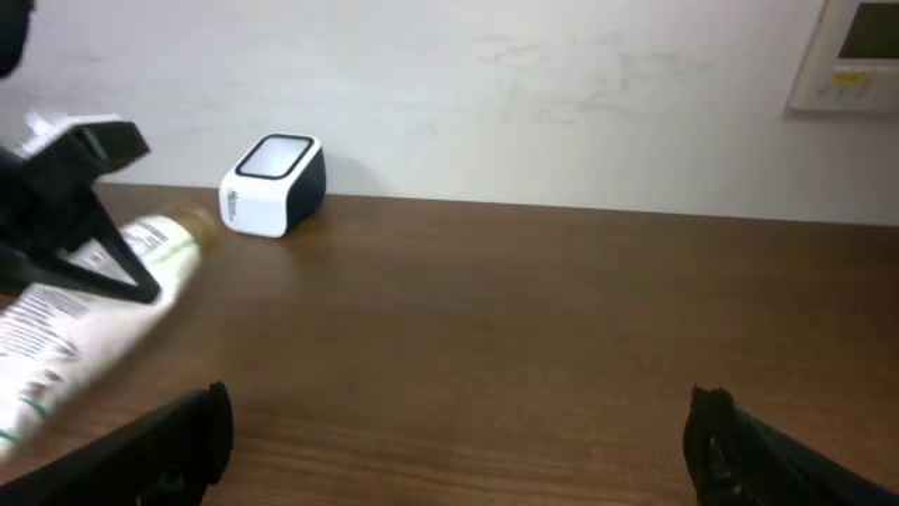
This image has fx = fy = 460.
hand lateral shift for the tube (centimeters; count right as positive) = -22.3
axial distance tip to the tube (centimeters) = 15.1
